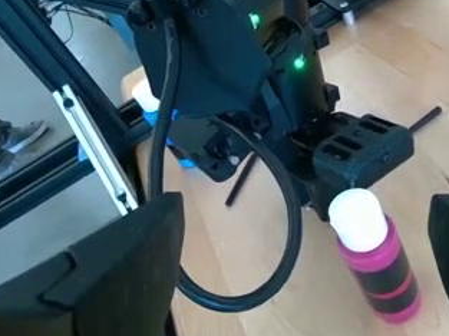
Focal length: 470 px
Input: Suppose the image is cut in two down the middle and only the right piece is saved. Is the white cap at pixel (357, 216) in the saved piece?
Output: yes
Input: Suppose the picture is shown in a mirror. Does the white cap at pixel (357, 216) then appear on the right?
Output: no
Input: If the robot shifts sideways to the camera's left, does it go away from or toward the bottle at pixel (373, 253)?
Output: away from
